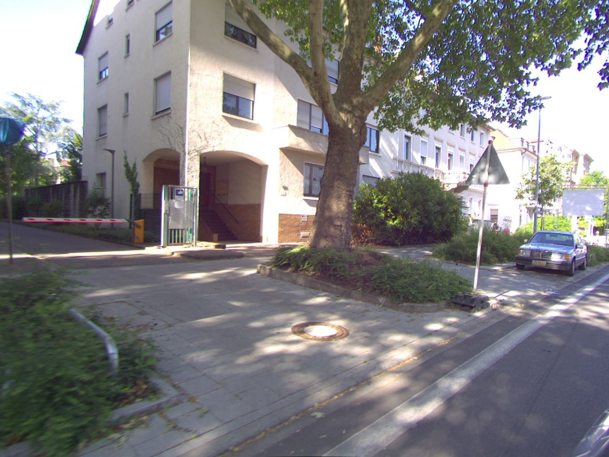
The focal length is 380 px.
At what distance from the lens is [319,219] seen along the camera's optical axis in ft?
27.9

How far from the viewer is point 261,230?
1871 centimetres

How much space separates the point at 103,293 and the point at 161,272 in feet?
7.25

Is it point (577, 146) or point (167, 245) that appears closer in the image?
point (167, 245)

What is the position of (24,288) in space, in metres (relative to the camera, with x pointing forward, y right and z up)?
(3.89, -2.82, -0.58)

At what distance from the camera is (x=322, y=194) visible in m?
8.55

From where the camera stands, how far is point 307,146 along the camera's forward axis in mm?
18516

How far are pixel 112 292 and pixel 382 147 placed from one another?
21385mm

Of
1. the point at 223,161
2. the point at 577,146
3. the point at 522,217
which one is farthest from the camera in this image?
the point at 577,146

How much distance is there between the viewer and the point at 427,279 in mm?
6739

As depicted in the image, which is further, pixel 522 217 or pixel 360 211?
pixel 522 217

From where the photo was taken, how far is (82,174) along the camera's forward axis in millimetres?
24748

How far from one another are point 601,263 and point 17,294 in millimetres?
20192

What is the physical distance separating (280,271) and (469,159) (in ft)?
107

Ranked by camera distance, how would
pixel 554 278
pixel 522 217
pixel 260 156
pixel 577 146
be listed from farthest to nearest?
pixel 577 146 → pixel 522 217 → pixel 260 156 → pixel 554 278

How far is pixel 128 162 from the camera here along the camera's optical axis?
1946 cm

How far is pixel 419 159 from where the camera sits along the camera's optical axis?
28706 mm

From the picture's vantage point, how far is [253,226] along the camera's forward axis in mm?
19402

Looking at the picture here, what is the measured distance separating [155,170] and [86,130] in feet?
25.5

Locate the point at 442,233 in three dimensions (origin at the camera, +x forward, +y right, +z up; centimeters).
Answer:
(2263, 837, -28)

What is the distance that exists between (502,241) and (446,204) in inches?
192

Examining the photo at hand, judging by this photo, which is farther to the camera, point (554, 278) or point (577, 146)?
point (577, 146)

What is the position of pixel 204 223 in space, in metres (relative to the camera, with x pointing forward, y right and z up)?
(19.92, -5.20, 0.26)
